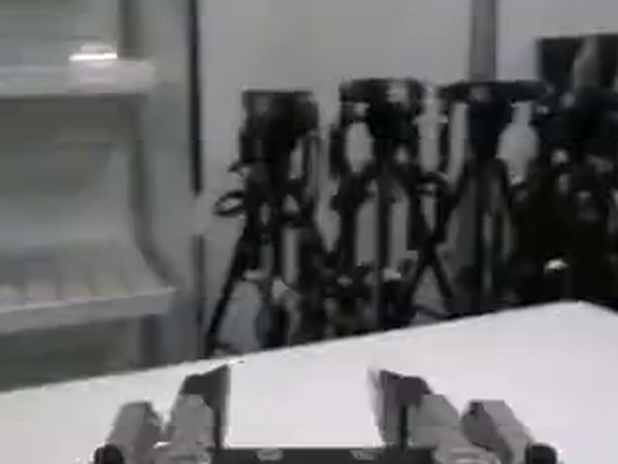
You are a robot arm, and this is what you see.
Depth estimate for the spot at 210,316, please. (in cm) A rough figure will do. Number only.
159

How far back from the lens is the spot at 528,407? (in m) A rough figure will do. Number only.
0.57

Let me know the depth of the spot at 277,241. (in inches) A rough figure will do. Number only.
50

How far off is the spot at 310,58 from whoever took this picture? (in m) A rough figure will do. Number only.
1.72

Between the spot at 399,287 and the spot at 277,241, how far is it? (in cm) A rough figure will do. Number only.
38

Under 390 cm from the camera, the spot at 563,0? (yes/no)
Yes

